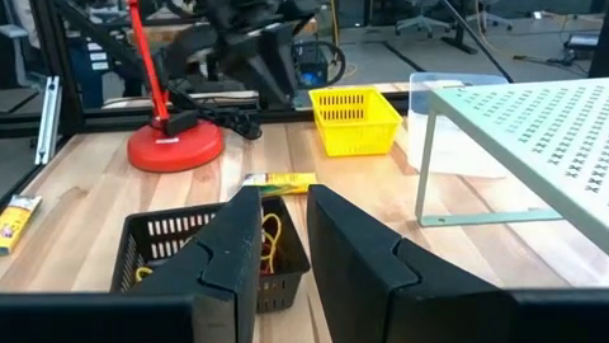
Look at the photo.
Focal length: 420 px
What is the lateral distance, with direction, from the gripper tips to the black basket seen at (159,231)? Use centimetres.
left 10 centimetres
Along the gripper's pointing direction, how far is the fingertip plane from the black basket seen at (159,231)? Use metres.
0.25 metres
